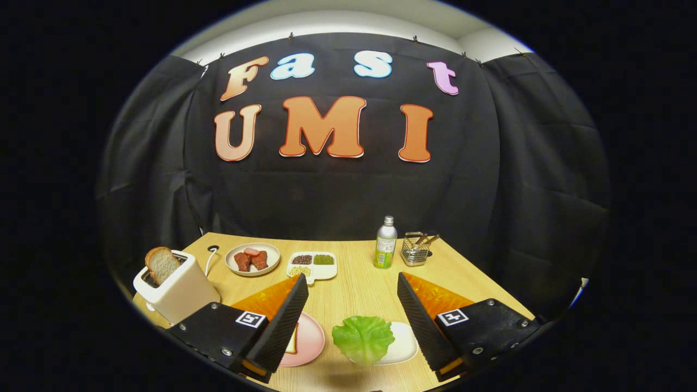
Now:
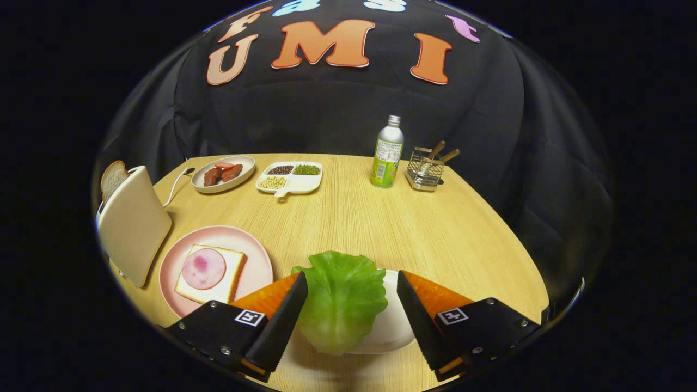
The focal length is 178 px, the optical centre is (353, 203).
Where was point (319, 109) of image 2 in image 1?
[325, 199]
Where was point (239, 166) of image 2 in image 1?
[264, 253]
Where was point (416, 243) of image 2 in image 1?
hidden
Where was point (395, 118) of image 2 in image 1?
[389, 220]
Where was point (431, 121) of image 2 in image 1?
[418, 199]
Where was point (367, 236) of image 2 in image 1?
[378, 308]
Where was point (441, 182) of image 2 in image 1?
[430, 254]
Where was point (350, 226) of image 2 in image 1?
[365, 302]
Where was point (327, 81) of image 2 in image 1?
[329, 173]
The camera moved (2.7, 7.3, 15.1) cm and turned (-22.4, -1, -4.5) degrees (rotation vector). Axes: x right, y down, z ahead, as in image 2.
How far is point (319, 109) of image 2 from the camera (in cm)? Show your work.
Same point in image 1: (325, 199)
Lens distortion: too large to triangulate
Depth ≈ 57.2 cm
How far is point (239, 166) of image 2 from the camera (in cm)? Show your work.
Same point in image 1: (264, 253)
Lens distortion: too large to triangulate
Depth ≈ 45.1 cm
